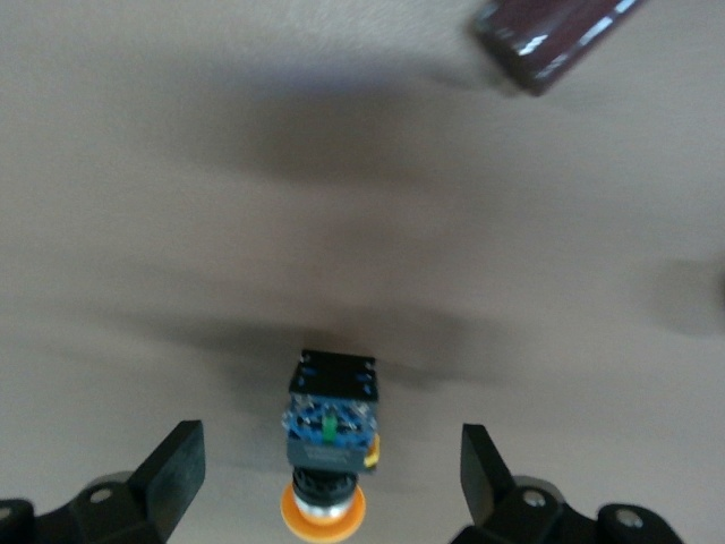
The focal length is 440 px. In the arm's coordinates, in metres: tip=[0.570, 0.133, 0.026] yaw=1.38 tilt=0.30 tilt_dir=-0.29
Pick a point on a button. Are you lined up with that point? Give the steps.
Button: pixel (330, 447)
Where the gripper would land: (337, 419)
Offset right in the image ≈ -0.004 m
Offset up in the image ≈ -0.013 m
Image right, in the arm's axes = (cos(yaw), sin(yaw)) = (cos(1.38), sin(1.38)) = (0.190, 0.982)
Image up, in the arm's axes = (-sin(yaw), cos(yaw)) = (-0.982, 0.190)
Move = offset right * image right + offset up * image up = -0.004 * (0.190, 0.982) + (-0.013) * (-0.982, 0.190) = (0.012, -0.006) m
Goal = tip + move = (0.570, 0.133) + (0.012, -0.006) = (0.582, 0.127) m
Length of the move = sqrt(0.012^2 + (-0.006)^2) = 0.013 m
Lined up (within 0.02 m)? 0.013 < 0.02, so yes
